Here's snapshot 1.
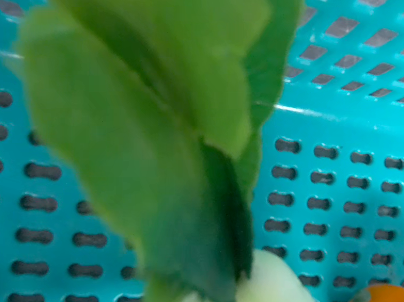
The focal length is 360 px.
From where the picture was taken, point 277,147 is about 13 cm away.
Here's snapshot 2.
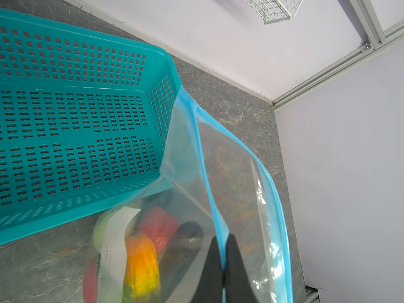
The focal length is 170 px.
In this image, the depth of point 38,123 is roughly 31 cm.
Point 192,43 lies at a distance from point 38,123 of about 42 cm.
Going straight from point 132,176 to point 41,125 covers 16 cm.
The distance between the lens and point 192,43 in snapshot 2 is 52 cm.
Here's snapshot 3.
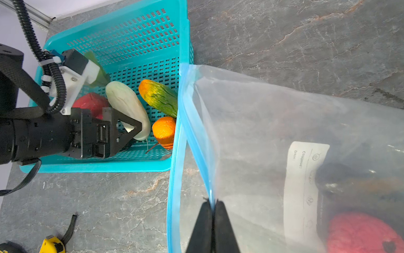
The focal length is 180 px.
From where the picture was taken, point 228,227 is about 8 cm away.
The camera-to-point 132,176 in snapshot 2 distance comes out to 36 cm.
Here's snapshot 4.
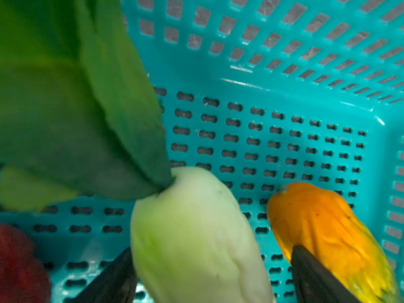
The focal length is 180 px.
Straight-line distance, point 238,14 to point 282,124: 7 cm.
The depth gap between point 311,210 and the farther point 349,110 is 4 cm.
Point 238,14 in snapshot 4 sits 7 cm from the camera.
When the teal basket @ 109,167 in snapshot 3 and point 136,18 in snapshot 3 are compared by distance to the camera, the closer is the teal basket @ 109,167 in snapshot 3.
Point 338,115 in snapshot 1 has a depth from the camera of 13 cm.
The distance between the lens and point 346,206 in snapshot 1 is 13 cm.
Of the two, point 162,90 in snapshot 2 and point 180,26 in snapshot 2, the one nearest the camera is point 162,90 in snapshot 2.
